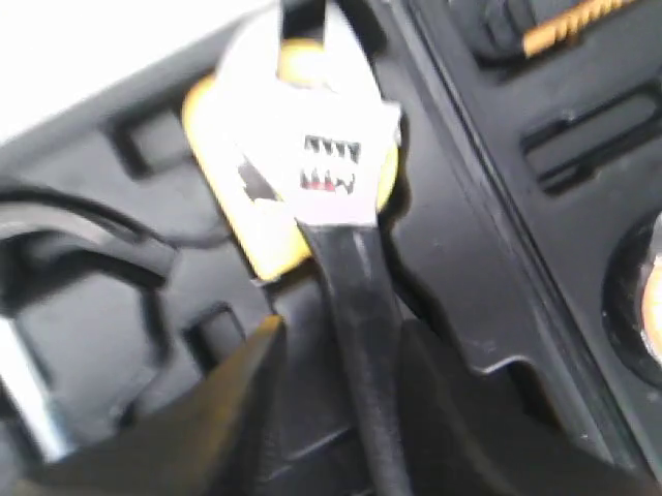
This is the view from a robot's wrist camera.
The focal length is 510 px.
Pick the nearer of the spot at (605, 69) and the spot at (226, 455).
spot at (226, 455)
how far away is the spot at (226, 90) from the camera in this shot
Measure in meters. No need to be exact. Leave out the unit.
0.14
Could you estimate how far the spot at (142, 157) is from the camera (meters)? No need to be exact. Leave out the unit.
0.15
